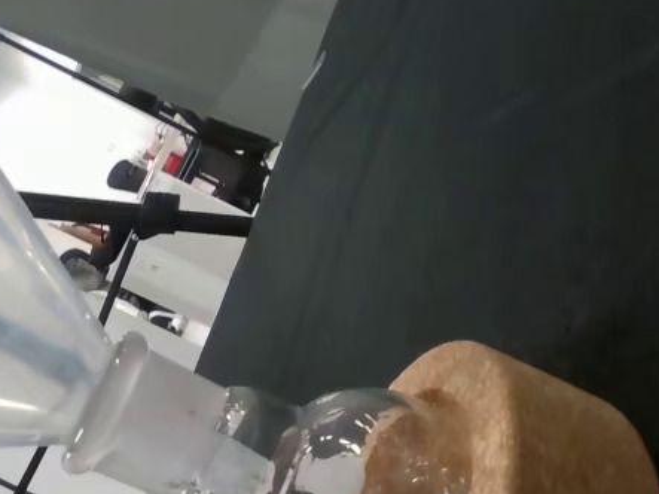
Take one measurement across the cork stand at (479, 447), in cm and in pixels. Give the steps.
Physical span ≈ 4.9 cm
Opposite edges: (365, 447), (644, 447)
Span in the image = 644 - 365 = 279 px
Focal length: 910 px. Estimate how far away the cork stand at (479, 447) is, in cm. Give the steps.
Depth = focal length · physical span / span in the image = 910 · 4.9 / 279 = 16.0 cm
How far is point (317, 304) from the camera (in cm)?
42.6
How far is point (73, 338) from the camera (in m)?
0.158
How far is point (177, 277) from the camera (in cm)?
263.1
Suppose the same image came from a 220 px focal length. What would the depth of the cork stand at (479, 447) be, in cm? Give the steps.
Depth = focal length · physical span / span in the image = 220 · 4.9 / 279 = 3.9 cm
